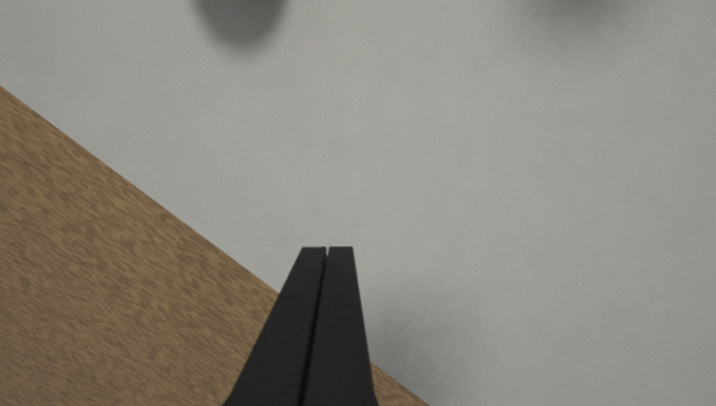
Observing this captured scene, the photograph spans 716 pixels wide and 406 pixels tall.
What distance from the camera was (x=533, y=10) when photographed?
200 millimetres

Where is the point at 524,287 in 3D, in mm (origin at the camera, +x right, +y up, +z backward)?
(110, -56, -267)

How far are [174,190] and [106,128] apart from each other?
0.193 feet

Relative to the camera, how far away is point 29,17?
258 mm

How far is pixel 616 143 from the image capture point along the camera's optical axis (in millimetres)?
218

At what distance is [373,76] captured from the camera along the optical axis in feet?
0.753

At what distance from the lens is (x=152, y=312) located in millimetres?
1553

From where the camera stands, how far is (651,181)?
0.728 ft

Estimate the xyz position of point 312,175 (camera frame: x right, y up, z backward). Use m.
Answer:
(-0.029, 0.017, -0.264)

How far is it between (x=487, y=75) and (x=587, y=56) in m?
0.048

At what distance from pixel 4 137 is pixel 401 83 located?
1603 millimetres

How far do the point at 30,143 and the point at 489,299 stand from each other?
155.8 cm

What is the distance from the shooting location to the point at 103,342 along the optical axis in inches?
66.60

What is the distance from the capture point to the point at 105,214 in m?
1.391

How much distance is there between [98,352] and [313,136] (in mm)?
1930

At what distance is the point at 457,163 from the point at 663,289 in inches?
5.91

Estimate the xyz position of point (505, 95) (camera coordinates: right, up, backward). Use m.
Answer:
(0.080, 0.058, -0.219)

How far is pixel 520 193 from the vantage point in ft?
0.789
